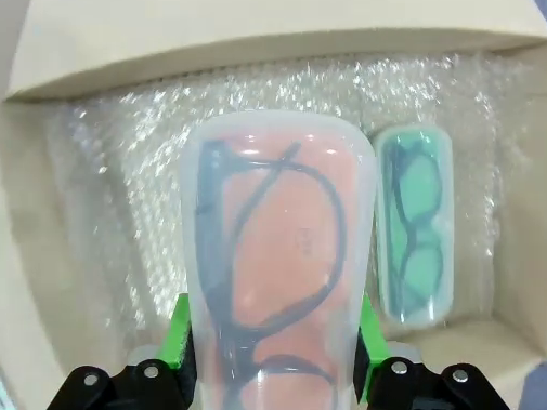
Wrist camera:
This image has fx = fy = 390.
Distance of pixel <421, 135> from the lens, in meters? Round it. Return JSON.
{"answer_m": 0.27}
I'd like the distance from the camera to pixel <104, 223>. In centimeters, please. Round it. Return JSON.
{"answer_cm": 28}
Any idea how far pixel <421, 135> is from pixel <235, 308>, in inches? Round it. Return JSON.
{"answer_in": 8}
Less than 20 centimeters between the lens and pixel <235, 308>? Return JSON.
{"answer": true}
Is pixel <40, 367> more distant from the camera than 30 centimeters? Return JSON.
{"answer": false}
